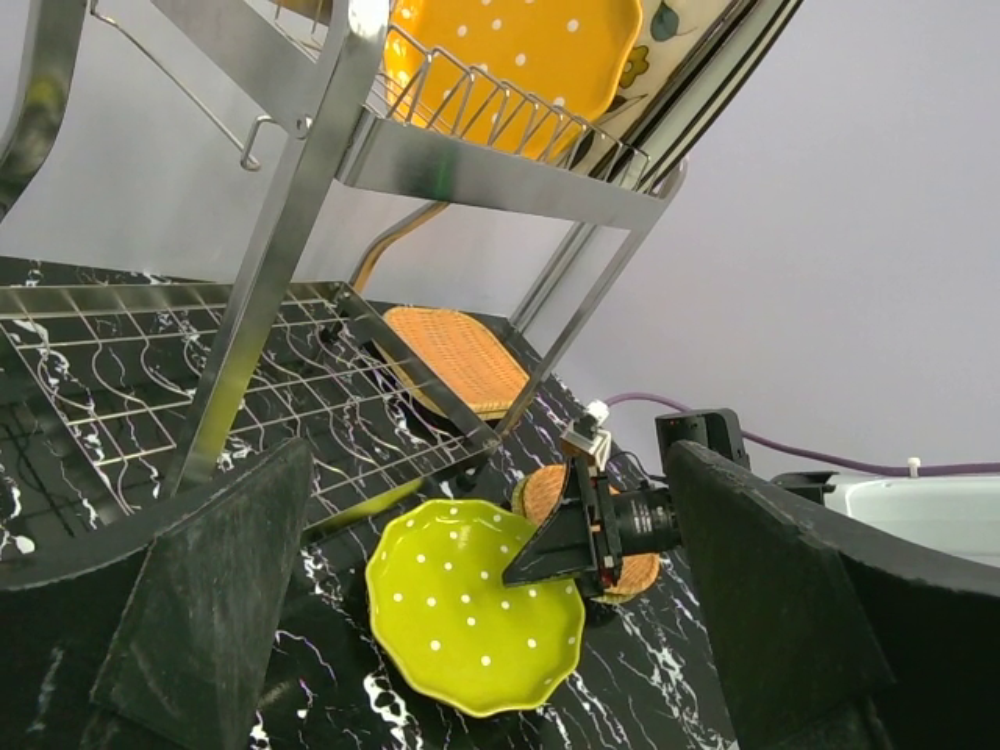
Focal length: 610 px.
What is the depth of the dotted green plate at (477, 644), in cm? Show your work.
True span ≈ 18.9 cm
Opposite edges: (407, 515), (540, 704)
Apparent span = √((540 - 407)² + (704 - 515)²) = 231 px
Distance from the camera = focal length · true span / apparent span = 610 · 18.9 / 231 = 49.9 cm
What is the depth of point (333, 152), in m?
0.226
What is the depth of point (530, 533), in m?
0.583
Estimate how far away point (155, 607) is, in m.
0.080
